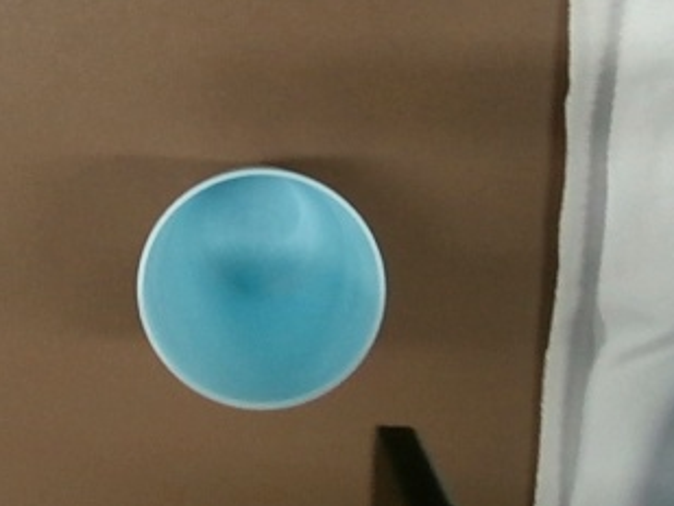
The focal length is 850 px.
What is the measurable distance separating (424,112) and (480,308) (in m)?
0.082

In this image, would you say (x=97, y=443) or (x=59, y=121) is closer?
(x=59, y=121)

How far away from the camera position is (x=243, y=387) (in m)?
0.273

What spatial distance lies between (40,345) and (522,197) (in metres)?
0.201

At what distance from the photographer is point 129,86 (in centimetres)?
31.7

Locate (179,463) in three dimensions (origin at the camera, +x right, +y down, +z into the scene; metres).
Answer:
(-0.065, 0.086, 0.351)

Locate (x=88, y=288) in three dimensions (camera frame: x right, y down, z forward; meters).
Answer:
(-0.100, 0.015, 0.332)

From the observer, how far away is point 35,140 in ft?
1.038

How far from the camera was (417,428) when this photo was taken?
1.185ft

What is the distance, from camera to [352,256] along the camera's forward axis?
0.301m

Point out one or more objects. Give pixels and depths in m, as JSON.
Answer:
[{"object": "blue cup", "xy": [265, 286], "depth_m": 0.337}]

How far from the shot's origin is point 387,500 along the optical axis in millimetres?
144

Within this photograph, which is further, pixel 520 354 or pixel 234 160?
pixel 520 354

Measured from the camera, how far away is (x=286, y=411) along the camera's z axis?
0.352 m

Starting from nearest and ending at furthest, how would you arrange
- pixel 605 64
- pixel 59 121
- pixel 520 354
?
1. pixel 59 121
2. pixel 605 64
3. pixel 520 354

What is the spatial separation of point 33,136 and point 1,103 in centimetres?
1.8

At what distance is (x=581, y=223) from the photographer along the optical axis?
350 mm

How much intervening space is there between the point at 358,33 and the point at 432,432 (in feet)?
0.538
